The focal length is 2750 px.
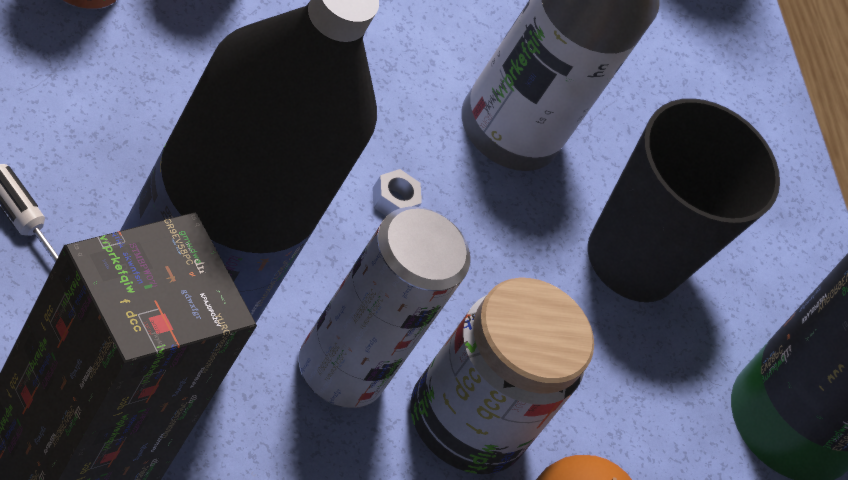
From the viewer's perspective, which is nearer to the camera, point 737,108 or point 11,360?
point 11,360

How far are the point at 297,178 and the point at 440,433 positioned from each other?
0.827ft

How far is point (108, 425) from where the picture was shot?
4.377ft

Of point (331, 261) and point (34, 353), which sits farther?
point (331, 261)

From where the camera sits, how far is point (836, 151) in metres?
3.050

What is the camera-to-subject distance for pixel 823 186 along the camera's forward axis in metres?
1.790

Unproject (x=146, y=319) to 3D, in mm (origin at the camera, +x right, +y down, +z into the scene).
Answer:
(-131, 37, 1294)

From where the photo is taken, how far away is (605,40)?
1.595 m

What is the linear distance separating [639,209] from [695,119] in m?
0.072

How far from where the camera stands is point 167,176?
1384 millimetres

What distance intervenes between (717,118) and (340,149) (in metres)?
0.377

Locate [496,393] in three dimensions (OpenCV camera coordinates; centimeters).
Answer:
(3.9, 8.3, 148.8)

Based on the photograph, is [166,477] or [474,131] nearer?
[166,477]

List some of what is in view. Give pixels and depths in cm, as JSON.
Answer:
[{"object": "can", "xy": [384, 306], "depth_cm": 146.6}, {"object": "screwdriver", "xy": [22, 208], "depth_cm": 151.9}]

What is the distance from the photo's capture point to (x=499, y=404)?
1.494 metres

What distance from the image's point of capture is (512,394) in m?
1.487

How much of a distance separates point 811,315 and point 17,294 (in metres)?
0.452

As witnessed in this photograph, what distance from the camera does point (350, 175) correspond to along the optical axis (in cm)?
164.4
